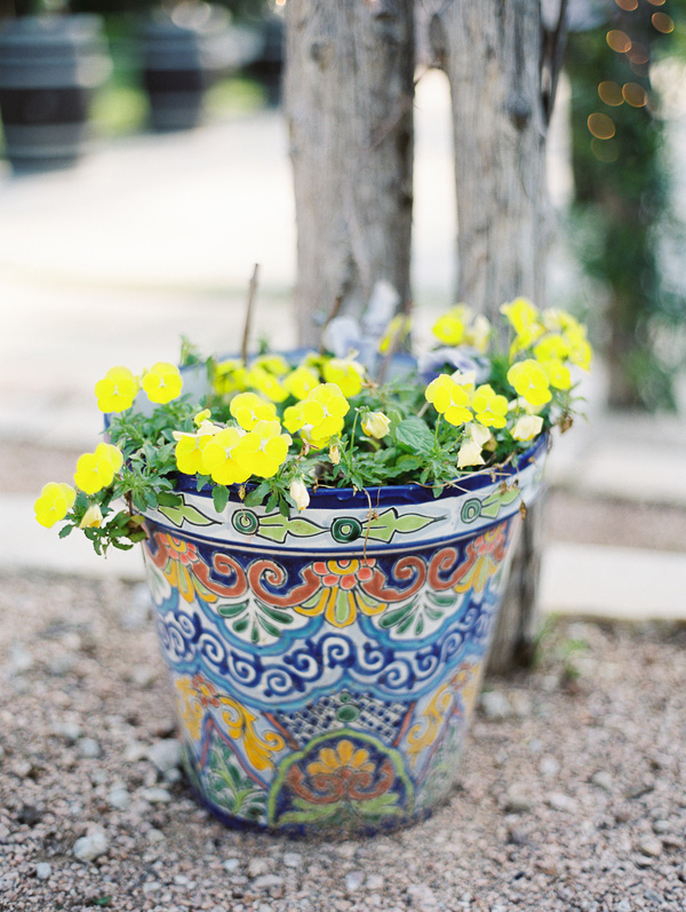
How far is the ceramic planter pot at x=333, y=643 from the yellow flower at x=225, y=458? That's roughly 18.8 cm.
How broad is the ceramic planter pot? Around 31.1 cm, I'd say.
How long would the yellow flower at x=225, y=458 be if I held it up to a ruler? Roughly 3.8 cm.
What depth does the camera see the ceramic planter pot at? Close to 108.6 cm.
